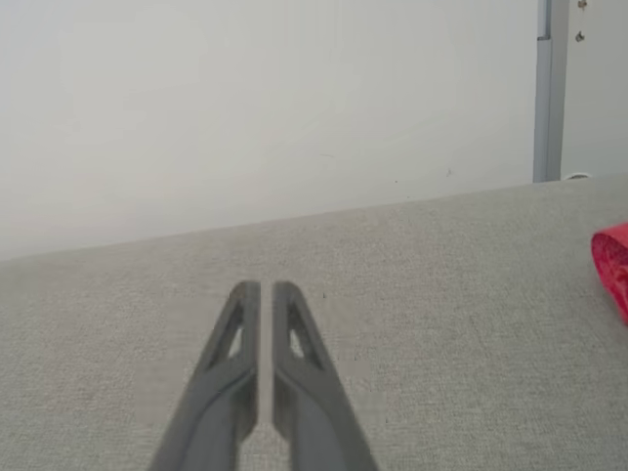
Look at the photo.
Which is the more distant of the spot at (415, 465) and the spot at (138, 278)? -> the spot at (138, 278)
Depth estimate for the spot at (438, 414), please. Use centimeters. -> 24.4 cm
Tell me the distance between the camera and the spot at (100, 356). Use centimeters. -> 31.8 cm
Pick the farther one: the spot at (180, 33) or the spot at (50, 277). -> the spot at (180, 33)
